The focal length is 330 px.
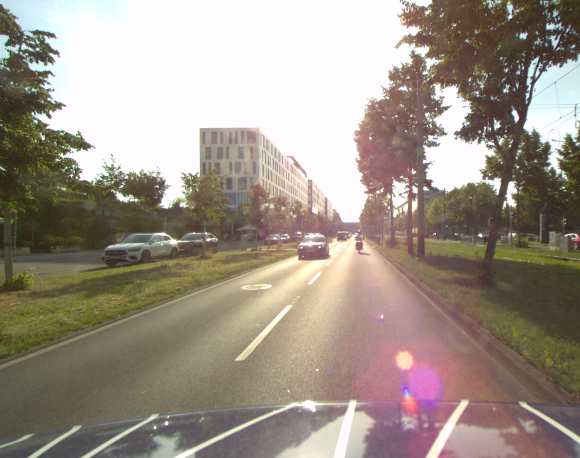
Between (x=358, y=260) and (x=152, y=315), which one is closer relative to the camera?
(x=152, y=315)

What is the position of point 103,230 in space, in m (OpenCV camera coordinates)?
(-17.69, 0.24, 36.98)

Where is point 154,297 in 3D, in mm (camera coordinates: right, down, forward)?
(-3203, 1719, 8989)

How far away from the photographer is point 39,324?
7.22m

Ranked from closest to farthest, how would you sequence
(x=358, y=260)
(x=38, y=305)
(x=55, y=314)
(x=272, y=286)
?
(x=55, y=314)
(x=38, y=305)
(x=272, y=286)
(x=358, y=260)

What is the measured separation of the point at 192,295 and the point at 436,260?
11243 millimetres

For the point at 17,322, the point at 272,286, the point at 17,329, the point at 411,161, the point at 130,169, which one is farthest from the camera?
the point at 130,169

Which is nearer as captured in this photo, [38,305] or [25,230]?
[38,305]

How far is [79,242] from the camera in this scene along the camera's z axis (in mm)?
29959

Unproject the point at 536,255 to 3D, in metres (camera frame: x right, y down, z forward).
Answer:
(14.49, 1.55, 16.97)

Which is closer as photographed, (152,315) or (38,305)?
(152,315)

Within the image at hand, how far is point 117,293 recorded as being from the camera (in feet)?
32.8

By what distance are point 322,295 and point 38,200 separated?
7470 millimetres

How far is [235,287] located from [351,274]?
4.47 meters

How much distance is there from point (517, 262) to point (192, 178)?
17248 mm

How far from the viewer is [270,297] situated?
9.03 metres

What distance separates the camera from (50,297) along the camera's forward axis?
9.82 metres

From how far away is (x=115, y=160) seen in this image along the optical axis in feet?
132

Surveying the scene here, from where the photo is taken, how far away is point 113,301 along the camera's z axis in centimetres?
897

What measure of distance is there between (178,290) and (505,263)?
13.0 metres

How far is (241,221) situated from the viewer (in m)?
78.1

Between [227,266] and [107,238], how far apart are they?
1022 inches

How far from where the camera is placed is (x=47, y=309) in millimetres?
8358
